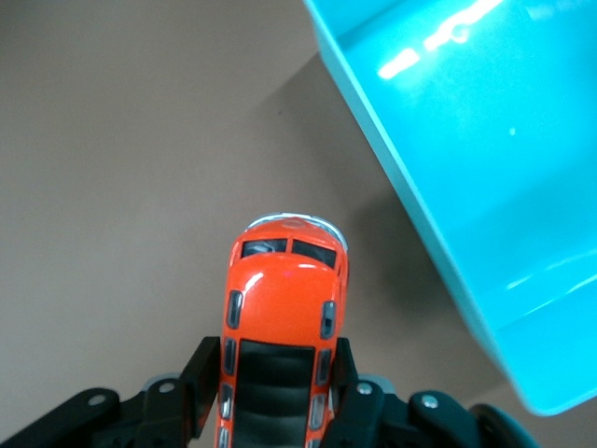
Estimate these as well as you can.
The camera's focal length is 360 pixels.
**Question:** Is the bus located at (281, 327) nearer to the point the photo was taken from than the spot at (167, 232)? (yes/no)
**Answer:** Yes

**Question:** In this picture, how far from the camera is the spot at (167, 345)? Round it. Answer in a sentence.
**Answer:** In this image, the depth of the spot at (167, 345) is roughly 0.34 meters.

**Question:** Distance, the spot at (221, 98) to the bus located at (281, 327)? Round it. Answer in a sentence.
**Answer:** The vector from the spot at (221, 98) to the bus located at (281, 327) has a length of 0.25 meters.

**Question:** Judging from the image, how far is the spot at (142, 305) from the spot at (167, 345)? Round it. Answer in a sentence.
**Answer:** The spot at (167, 345) lies at a distance from the spot at (142, 305) of about 0.04 meters.

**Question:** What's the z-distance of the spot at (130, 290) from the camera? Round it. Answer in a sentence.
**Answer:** The spot at (130, 290) lies at roughly 0.33 meters from the camera.

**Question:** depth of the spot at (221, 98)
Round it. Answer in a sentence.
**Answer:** From where the picture was taken, the spot at (221, 98) is about 0.32 meters away.

